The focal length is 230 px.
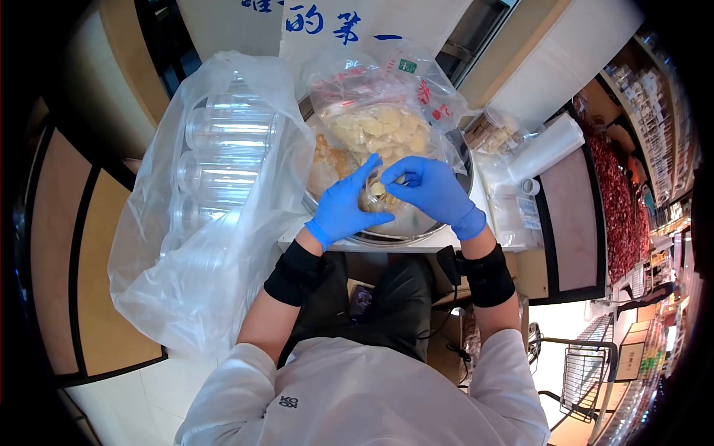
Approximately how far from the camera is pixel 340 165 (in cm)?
52.9

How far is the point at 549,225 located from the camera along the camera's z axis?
580 mm

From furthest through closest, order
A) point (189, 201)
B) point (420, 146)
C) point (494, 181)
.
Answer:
point (494, 181)
point (420, 146)
point (189, 201)

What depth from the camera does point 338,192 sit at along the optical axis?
0.349 m

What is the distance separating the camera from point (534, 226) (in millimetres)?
599

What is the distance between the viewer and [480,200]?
598 mm

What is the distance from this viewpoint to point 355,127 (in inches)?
18.56

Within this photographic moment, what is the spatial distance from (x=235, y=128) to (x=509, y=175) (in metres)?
0.778

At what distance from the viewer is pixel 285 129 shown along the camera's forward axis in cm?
37.5

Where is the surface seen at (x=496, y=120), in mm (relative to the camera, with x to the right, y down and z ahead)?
(379, -285, 516)

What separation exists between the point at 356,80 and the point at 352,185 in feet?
1.210

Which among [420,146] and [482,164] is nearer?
[420,146]

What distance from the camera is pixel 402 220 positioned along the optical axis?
0.519 metres

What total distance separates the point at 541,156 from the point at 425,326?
0.630m

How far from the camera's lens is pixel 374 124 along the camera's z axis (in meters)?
0.457

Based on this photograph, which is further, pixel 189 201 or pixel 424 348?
pixel 424 348

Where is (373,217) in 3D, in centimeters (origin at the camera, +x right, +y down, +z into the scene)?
(1.9, -0.5, 36.3)

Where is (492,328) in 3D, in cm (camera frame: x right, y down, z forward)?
(21.8, 17.9, 30.4)

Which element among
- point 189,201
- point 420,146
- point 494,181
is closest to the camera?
point 189,201

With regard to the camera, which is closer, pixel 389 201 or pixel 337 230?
pixel 337 230

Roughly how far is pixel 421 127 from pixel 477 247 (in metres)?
0.332

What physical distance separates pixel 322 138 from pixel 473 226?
421 millimetres

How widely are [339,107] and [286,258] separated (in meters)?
0.407
